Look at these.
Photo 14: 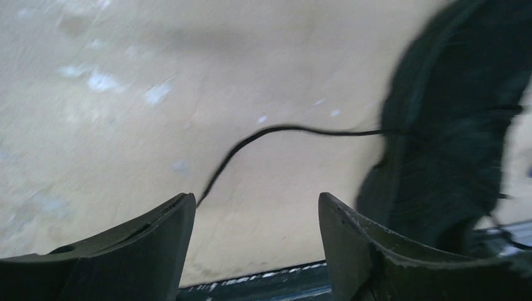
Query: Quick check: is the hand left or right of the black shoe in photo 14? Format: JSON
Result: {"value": "left"}
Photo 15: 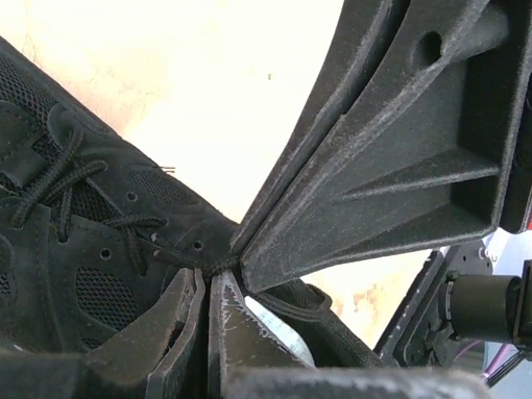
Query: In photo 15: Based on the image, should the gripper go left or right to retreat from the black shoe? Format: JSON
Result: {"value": "right"}
